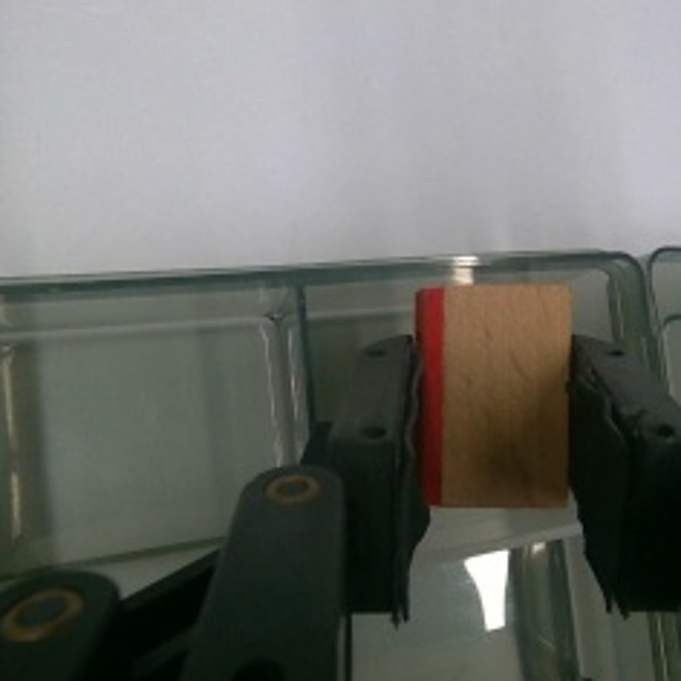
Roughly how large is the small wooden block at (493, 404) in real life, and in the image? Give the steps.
Actual size ≈ 2.9 cm
Edges: (493, 287), (493, 506)
Size in pixels = 506 - 287 = 219 px
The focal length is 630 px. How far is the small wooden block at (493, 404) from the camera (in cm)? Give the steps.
Depth = focal length * actual size / size in pixels = 630 * 2.9 / 219 = 8.3 cm
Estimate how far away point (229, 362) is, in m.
0.13
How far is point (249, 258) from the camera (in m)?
0.14
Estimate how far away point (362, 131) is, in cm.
14.9
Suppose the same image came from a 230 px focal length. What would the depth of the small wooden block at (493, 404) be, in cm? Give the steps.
Depth = focal length * actual size / size in pixels = 230 * 2.9 / 219 = 3.0 cm
